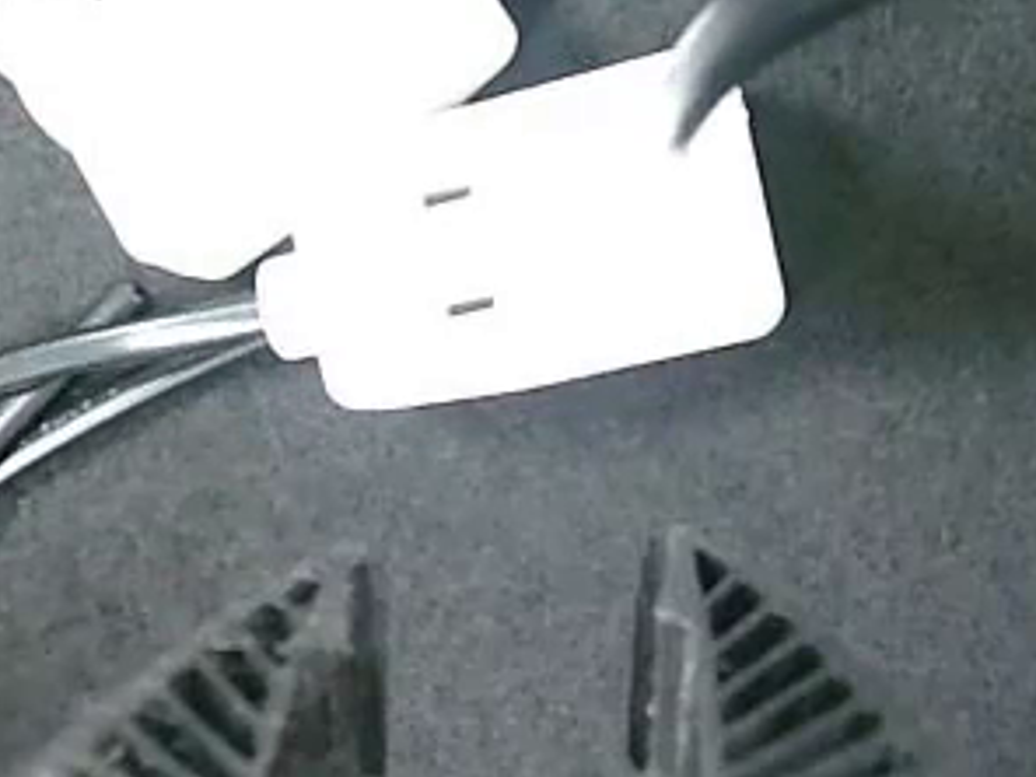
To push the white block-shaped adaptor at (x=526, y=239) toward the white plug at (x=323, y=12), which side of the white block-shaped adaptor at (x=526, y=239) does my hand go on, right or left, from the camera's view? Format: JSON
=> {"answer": "right"}
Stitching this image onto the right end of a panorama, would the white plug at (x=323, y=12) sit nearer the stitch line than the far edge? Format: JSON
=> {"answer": "yes"}
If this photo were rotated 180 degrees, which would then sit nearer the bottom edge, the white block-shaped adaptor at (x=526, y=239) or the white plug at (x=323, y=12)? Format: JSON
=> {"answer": "the white plug"}
